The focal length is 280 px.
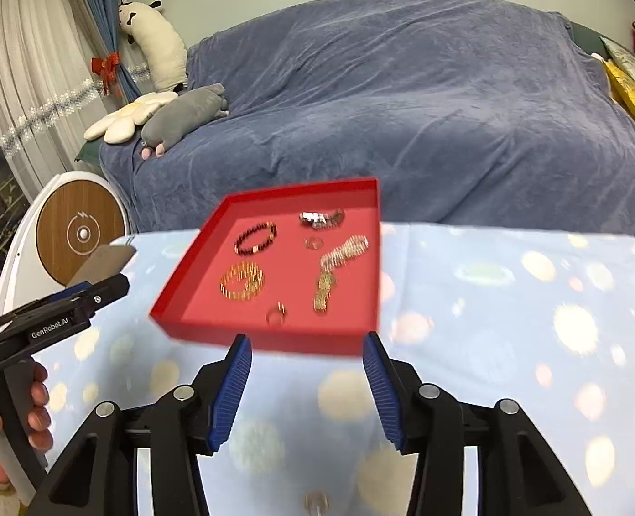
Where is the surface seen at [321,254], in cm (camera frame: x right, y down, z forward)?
(0.5, -0.5, 35.3)

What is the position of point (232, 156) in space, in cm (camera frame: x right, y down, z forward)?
(-26.8, -32.7, 82.9)

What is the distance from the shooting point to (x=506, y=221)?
2.146 ft

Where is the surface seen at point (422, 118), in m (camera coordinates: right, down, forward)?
(0.289, -0.380, 0.660)

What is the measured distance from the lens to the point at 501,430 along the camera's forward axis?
55 mm

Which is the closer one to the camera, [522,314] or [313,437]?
[313,437]

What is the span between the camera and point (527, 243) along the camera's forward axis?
0.947 feet

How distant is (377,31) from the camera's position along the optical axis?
2.736 feet

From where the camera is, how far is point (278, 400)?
0.224m

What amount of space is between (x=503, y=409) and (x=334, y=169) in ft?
2.472

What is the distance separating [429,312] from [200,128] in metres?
1.156

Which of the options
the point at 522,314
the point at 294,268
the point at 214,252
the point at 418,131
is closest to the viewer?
the point at 522,314

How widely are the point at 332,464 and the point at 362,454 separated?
25mm

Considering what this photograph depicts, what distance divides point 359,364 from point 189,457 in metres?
0.205

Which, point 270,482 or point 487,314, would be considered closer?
point 270,482

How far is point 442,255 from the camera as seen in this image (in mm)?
304

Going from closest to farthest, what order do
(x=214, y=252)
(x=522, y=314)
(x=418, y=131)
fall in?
(x=522, y=314) → (x=214, y=252) → (x=418, y=131)

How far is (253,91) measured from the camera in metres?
1.124

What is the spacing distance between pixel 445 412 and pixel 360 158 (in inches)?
28.85

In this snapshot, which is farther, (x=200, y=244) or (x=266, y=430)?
(x=200, y=244)

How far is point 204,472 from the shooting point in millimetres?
177

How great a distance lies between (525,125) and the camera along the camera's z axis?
566mm

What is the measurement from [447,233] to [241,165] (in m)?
0.698
